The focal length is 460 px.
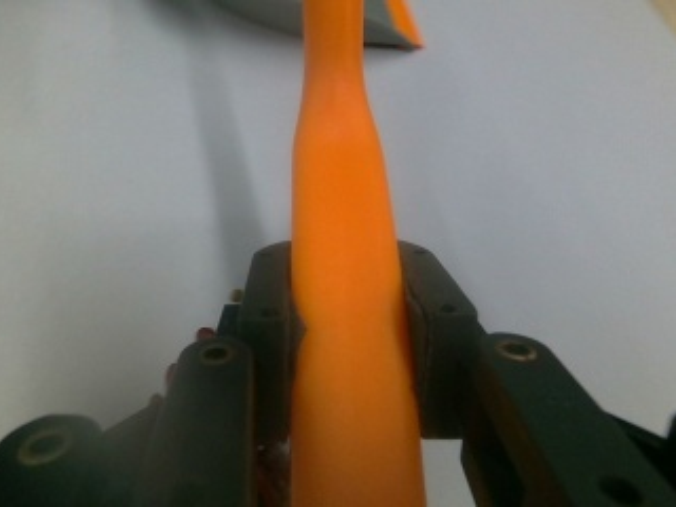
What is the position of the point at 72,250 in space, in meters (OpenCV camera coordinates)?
(-0.103, -0.001, 0.169)

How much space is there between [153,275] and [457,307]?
0.129 meters

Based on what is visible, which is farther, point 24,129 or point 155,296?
point 24,129

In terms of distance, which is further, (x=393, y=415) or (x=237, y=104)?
(x=237, y=104)

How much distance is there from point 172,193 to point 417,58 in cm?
15.6

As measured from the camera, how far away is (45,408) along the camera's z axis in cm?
14.2

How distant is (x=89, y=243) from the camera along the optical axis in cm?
17.2

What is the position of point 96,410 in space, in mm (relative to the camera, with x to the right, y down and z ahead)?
(-80, 52, 145)

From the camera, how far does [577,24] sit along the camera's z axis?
297 mm

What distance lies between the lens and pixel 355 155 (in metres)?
0.096

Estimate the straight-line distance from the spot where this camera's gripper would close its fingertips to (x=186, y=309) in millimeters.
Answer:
79

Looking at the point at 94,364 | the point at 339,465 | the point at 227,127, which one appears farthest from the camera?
the point at 227,127

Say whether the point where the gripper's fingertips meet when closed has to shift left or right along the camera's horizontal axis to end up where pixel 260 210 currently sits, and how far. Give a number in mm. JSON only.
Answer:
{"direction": "left", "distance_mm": 32}

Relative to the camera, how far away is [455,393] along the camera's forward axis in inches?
3.08

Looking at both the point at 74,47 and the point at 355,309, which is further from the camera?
the point at 74,47

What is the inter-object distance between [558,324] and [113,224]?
0.184m

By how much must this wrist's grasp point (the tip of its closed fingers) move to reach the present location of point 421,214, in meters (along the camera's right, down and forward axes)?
(0.037, -0.024, 0.094)

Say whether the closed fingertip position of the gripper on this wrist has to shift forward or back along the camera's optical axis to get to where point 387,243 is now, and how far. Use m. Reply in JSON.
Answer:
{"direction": "back", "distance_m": 0.022}

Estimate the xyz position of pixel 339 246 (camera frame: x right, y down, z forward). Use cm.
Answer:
(0.0, -0.1, 8.9)

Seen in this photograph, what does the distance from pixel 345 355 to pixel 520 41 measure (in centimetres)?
26.9

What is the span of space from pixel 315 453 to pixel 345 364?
1.5 cm

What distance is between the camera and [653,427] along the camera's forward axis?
0.179m

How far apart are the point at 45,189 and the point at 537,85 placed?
25.4 centimetres

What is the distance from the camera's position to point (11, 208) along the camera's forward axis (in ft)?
0.566

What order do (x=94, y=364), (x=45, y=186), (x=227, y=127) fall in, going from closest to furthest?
(x=94, y=364) < (x=45, y=186) < (x=227, y=127)

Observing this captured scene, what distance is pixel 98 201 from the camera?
0.181 meters

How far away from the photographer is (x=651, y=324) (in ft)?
0.658
